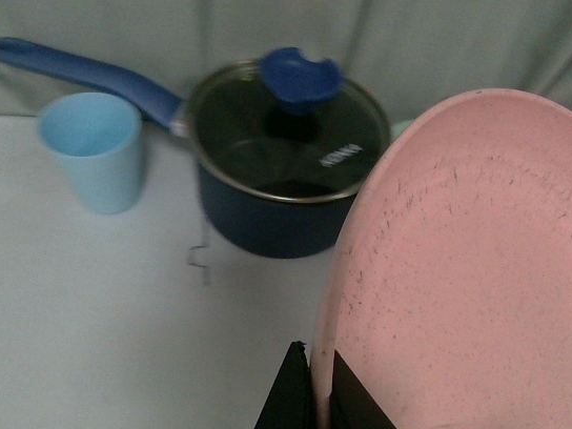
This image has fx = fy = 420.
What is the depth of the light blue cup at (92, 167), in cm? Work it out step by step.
Actual size: about 10.1 cm
Endpoints: (87, 93), (96, 213)
Apparent size = sqrt((96 - 87)^2 + (213 - 93)^2) = 120 px
Distance from the camera = focal length * actual size / apparent size = 420 * 10.1 / 120 = 35.4 cm
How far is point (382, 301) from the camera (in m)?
0.126
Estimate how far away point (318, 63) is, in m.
0.308
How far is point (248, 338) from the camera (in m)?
0.333
